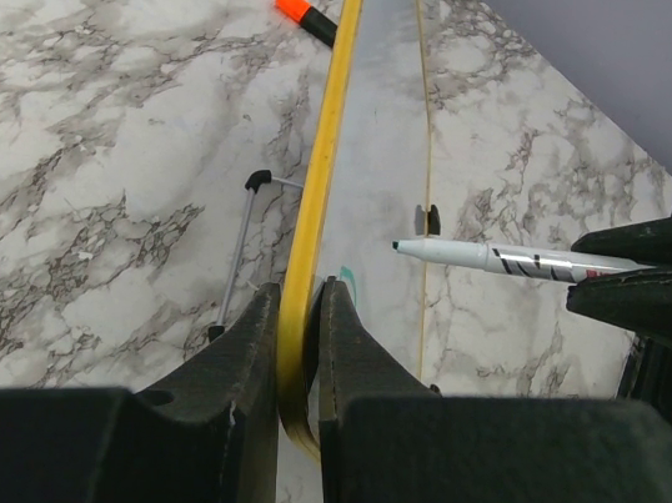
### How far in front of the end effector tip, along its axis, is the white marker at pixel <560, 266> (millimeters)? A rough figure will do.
about 19 millimeters

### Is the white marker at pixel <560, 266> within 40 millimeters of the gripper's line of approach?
no

